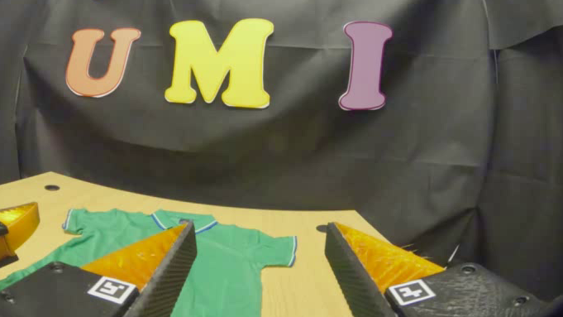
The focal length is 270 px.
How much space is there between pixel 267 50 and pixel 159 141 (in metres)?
0.47

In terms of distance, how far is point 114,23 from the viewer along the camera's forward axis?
706 mm

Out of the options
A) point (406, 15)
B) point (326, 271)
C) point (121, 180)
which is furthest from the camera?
point (121, 180)

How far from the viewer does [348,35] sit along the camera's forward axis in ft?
2.25

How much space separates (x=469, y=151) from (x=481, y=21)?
0.52 metres

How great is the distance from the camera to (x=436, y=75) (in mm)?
676

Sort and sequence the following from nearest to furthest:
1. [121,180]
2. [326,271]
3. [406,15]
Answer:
[326,271], [406,15], [121,180]

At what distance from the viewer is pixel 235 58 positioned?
0.73 metres

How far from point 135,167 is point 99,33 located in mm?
591

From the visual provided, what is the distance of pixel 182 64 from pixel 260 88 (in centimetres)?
26.9

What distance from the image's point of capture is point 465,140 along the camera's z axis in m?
0.67

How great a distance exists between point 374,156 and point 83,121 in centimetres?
100.0

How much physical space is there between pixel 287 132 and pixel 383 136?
29.0cm

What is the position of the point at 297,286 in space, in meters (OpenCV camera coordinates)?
(0.033, 0.278, 0.447)

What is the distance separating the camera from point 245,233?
63.2 centimetres

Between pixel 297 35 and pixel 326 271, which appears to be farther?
pixel 297 35

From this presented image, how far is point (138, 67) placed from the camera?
0.73 m

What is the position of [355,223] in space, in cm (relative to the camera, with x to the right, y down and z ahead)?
(21.6, 22.1, 73.8)

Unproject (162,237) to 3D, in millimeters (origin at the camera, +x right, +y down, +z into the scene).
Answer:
(-65, 54, 133)

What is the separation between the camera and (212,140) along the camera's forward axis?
2.543ft

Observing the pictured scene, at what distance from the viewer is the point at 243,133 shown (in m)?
0.77

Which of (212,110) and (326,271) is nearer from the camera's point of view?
(326,271)
